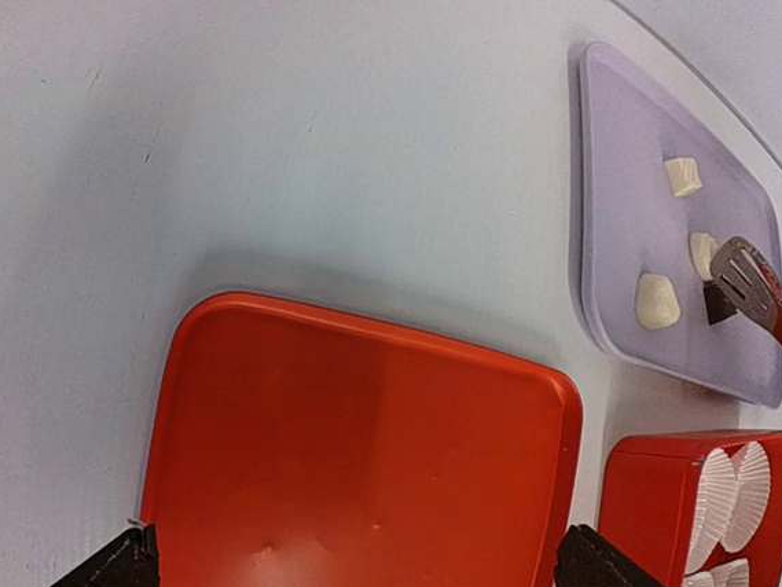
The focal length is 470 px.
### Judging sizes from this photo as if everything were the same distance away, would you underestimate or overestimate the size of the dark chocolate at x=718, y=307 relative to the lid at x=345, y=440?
underestimate

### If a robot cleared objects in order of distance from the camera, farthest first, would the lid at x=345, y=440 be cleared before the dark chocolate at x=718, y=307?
no

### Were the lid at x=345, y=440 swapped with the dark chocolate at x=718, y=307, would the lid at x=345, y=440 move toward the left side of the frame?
no

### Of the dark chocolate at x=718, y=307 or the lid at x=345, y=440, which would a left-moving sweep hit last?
the lid

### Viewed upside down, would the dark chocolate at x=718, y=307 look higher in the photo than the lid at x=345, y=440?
no

